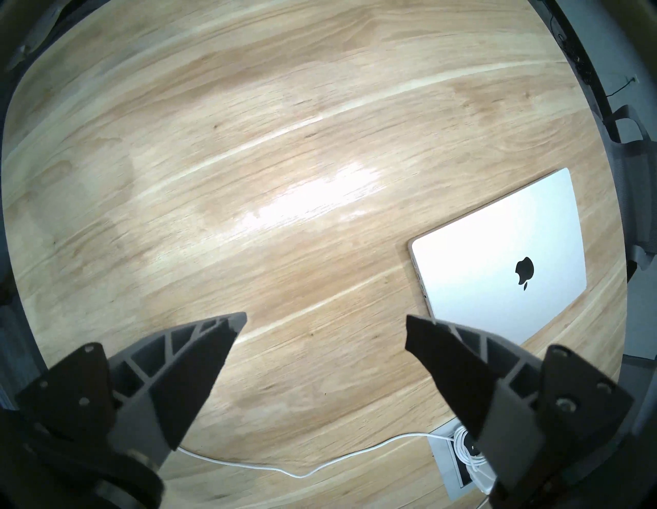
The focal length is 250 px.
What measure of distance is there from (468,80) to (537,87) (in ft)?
0.504

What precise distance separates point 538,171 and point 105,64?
61.1 centimetres

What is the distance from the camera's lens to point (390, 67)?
0.925 ft

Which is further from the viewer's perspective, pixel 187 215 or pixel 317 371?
pixel 317 371

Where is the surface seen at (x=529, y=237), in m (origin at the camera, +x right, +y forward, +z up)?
(0.286, 0.316, 0.015)

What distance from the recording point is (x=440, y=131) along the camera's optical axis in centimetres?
29.9

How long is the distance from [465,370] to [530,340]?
0.421 m

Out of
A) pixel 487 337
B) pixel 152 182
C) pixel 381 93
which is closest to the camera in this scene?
pixel 487 337

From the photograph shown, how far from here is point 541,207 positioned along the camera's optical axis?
316mm

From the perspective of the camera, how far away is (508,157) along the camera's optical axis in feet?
1.042

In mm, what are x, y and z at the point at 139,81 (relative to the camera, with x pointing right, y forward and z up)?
(-214, 239, 192)

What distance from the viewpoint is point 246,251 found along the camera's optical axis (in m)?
0.275

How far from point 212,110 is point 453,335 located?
11.92 inches

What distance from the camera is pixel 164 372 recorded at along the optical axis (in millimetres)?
60

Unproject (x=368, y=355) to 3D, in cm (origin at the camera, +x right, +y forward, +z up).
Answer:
(5.5, 31.0, -13.7)

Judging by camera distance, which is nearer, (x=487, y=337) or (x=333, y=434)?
(x=487, y=337)

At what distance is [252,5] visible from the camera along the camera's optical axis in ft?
0.819

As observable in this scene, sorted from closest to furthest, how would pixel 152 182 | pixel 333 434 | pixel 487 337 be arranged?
pixel 487 337, pixel 152 182, pixel 333 434

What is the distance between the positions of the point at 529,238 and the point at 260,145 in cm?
37.4

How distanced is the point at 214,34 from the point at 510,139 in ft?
1.345

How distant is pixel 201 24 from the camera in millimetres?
243

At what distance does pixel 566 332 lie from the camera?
0.373 metres

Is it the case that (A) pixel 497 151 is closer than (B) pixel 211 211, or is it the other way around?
(B) pixel 211 211
